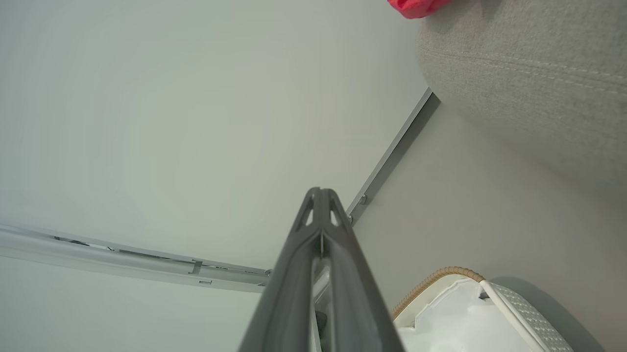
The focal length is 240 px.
How do the point at (241, 23) and the point at (488, 313) compare, which is closer to the camera? Answer in a sentence.
That's the point at (488, 313).
Which one is more in the foreground, the point at (560, 42) or the point at (304, 27)? Answer in a sentence.
The closer one is the point at (560, 42).
how about the point at (393, 298), is it farther than 30 centimeters from the camera
yes
Measure the straight-line distance from the point at (393, 298) to the point at (241, 23). Answer in a sentence.
That's roughly 76.2 centimeters.
the depth at the point at (90, 328)? Tell me briefly.
Roughly 52.9 centimeters.
Give the depth of the point at (397, 132) relative to the camera. Tell me briefly.
Roughly 70.0 centimeters from the viewpoint.
How far off is the point at (304, 27) from the point at (560, 42)? Tell me briefly.
48.2 centimeters or so.
